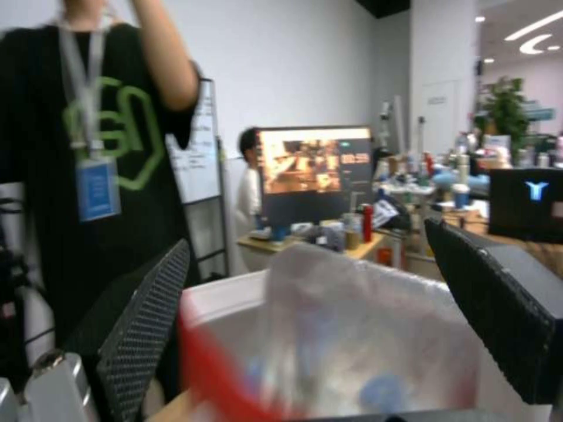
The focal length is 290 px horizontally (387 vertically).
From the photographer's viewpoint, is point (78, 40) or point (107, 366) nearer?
point (107, 366)

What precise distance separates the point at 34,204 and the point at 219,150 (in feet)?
9.310

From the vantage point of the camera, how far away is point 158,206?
706mm

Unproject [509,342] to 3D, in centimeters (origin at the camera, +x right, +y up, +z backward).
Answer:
(6.2, -2.6, -7.7)

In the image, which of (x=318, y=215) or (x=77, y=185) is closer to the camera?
(x=77, y=185)

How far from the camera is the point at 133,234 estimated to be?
672 mm

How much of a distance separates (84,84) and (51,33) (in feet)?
0.349

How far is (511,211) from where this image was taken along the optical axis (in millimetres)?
1350

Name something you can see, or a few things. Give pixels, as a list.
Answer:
- bag (363, 334)

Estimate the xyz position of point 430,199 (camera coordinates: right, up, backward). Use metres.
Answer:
(1.337, 0.107, -2.551)

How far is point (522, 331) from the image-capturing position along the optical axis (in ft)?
0.239

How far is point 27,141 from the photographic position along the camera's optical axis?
611 millimetres

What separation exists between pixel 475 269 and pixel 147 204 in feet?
2.331

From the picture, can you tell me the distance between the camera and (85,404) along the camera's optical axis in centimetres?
6.6

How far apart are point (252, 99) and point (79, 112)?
3.183 m

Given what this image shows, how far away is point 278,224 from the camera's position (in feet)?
4.780

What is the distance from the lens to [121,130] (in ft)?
2.155
